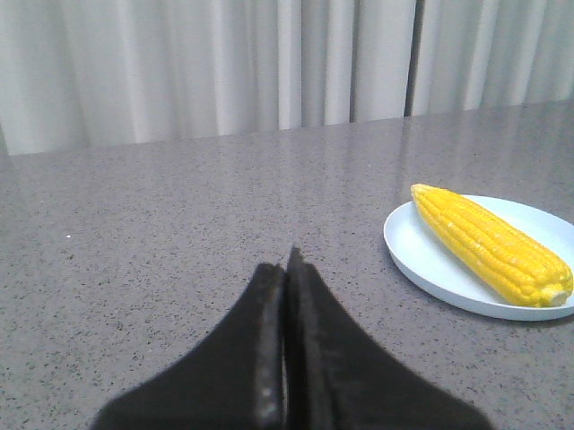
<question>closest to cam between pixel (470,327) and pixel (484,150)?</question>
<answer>Depth-wise, of pixel (470,327) and pixel (484,150), the nearer is pixel (470,327).</answer>
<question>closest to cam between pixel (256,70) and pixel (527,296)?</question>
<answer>Depth-wise, of pixel (256,70) and pixel (527,296), the nearer is pixel (527,296).</answer>
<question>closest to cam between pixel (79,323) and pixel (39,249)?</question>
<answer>Depth-wise, of pixel (79,323) and pixel (39,249), the nearer is pixel (79,323).</answer>
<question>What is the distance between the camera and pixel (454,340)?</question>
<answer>The camera's distance to pixel (454,340) comes out to 31.5 cm.</answer>
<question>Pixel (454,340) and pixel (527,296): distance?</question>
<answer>A string stretched from pixel (454,340) to pixel (527,296) would measure 6.5 cm.</answer>
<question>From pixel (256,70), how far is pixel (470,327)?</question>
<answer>The direct distance between pixel (256,70) and pixel (470,327) works out to 55.5 cm.</answer>
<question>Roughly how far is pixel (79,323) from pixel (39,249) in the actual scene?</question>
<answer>The vector from pixel (79,323) to pixel (39,249) has a length of 13.4 cm.</answer>
